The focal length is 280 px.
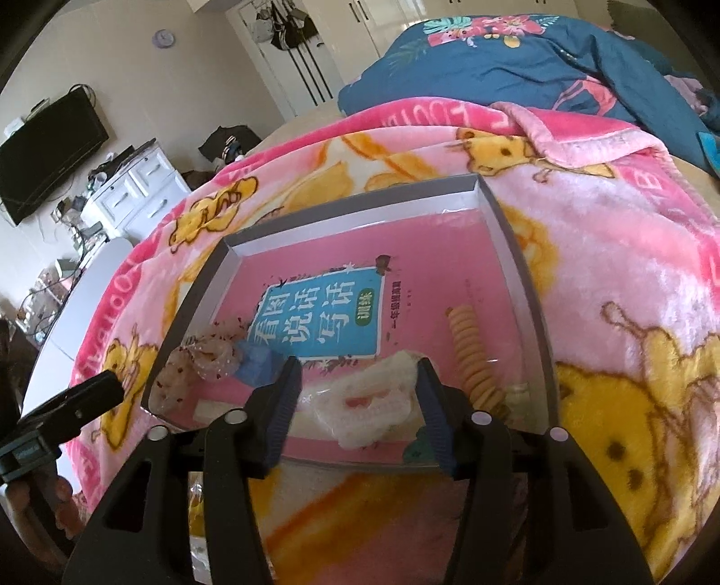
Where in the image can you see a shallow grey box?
(513,252)

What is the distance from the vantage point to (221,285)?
300 mm

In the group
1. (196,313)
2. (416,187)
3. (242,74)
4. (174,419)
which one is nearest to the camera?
(174,419)

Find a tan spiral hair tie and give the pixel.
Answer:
[473,356]

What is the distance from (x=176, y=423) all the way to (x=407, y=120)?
49.1 cm

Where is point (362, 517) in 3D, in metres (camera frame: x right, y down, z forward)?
(0.003, 0.121, 0.115)

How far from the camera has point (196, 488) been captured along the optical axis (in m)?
0.14

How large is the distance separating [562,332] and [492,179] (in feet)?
0.64

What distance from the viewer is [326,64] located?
7.239ft

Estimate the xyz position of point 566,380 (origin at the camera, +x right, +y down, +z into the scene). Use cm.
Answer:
(12.1, 4.9, 12.1)

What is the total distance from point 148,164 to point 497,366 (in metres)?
1.69

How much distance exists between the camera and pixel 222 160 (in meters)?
1.59

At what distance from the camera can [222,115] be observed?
190.0 centimetres

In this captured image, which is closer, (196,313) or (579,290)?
(579,290)

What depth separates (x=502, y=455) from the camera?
0.177 ft

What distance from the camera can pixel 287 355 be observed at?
0.681 ft

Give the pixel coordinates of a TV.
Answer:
[45, 149]

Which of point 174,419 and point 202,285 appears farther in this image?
point 202,285

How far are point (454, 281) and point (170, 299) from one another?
37.9 cm

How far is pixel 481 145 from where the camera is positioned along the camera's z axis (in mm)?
288
